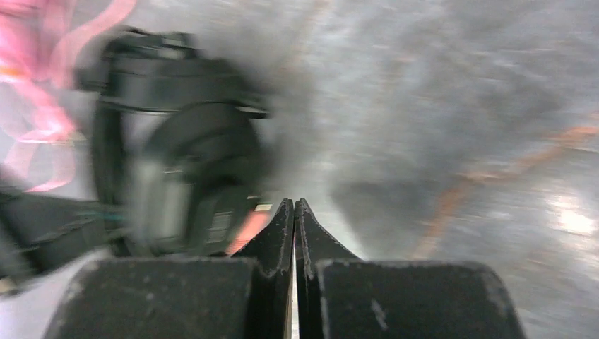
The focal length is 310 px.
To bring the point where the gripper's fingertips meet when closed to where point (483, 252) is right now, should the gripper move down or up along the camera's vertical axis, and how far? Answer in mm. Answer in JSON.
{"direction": "down", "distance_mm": 19}

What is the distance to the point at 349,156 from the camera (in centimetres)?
16.3

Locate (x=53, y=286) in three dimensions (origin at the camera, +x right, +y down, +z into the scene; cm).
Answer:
(-35.6, 16.9, 44.0)

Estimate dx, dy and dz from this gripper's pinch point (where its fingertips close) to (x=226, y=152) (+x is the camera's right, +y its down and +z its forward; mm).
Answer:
(-36, -26, 12)

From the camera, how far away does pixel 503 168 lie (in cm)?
12.4

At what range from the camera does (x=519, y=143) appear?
4.77 inches

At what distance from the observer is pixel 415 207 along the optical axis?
0.145 meters

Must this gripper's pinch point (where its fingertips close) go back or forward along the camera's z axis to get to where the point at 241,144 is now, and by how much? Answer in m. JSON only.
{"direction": "forward", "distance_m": 0.019}

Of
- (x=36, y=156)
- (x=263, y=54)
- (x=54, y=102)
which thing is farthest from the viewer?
(x=36, y=156)

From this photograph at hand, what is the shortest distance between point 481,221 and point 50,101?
0.508 meters

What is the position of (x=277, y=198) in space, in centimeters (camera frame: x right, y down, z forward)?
(-1.3, 1.8, 19.3)

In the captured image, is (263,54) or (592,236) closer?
(592,236)

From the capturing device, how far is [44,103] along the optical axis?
16.53 inches

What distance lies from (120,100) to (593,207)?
0.226 metres

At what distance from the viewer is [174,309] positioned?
0.099ft

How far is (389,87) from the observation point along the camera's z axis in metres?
0.149

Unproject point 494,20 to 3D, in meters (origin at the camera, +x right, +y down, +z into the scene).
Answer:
(0.080, -0.061, 0.124)

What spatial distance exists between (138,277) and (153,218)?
0.140m

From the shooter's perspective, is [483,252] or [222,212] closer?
[483,252]

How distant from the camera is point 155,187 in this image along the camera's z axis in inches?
6.11

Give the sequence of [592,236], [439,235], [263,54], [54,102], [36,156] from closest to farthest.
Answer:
[592,236] < [439,235] < [263,54] < [54,102] < [36,156]

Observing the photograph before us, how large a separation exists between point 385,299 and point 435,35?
0.139 metres

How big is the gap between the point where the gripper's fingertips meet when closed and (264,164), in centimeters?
5.5

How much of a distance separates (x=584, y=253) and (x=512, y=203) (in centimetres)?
2.8

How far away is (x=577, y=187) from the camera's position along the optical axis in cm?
11.2

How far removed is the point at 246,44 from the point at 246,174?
90mm

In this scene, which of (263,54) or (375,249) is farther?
(263,54)
